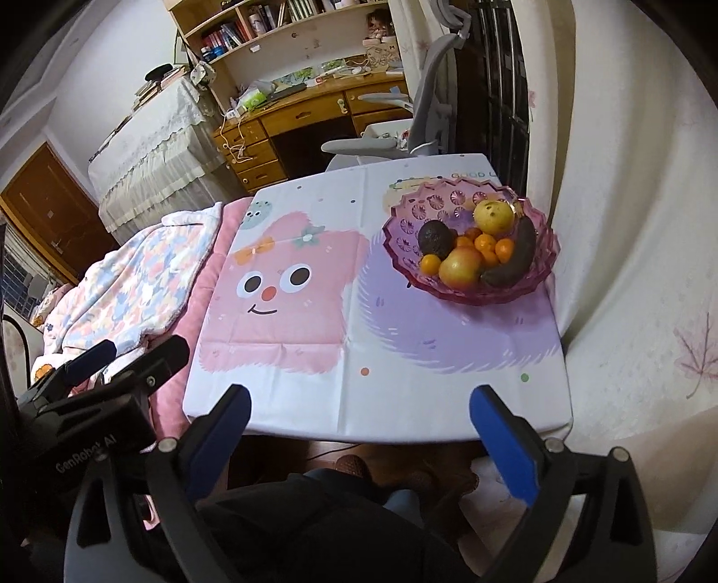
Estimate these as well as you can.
The surface at (292,410) appears at a camera distance of 38.7 centimetres.
The surface at (321,376) is at a depth of 40.5 centimetres.
In the real scene, the surface at (511,314) and the surface at (453,309) are separated by 9.3 centimetres, point to point.
Comparing the surface at (453,309) and the surface at (374,246), the smaller distance from the camera belongs to the surface at (453,309).
